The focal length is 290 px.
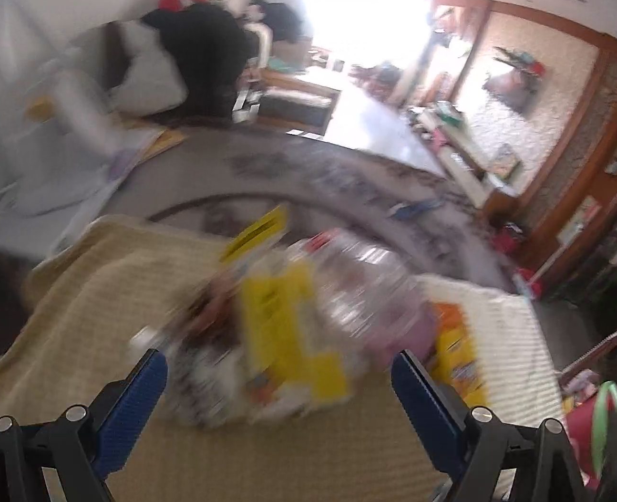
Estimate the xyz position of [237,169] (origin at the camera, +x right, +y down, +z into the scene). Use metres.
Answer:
(-0.106, -0.125, 0.425)

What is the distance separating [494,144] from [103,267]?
3434 mm

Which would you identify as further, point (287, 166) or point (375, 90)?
point (375, 90)

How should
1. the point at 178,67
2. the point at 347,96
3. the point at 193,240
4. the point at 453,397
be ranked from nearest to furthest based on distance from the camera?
the point at 453,397, the point at 193,240, the point at 178,67, the point at 347,96

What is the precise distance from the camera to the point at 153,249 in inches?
10.96

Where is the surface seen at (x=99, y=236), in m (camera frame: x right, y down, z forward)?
(-0.218, -0.019, 0.253)

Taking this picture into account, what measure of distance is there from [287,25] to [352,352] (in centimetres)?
339.1

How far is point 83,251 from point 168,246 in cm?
9.4

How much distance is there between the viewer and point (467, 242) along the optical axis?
0.49m

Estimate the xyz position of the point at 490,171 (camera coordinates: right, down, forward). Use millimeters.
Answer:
(1776, -797, 2373)

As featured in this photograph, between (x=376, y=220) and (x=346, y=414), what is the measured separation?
0.957 ft

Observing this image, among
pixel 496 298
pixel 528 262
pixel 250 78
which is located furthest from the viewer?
pixel 528 262

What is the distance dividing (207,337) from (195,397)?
0.04 metres

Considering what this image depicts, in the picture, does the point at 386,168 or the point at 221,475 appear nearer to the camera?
the point at 221,475

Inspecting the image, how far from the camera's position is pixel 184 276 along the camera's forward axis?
0.890 ft

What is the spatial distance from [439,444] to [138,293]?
0.26 meters

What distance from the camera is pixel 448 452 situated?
60 mm

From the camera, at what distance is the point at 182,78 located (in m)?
0.51

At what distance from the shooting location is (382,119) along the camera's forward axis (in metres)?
3.52

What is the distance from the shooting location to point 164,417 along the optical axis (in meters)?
0.18

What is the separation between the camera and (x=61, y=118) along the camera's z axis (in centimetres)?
23.7

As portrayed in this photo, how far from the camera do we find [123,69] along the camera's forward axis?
46.3 cm

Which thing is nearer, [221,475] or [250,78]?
[221,475]
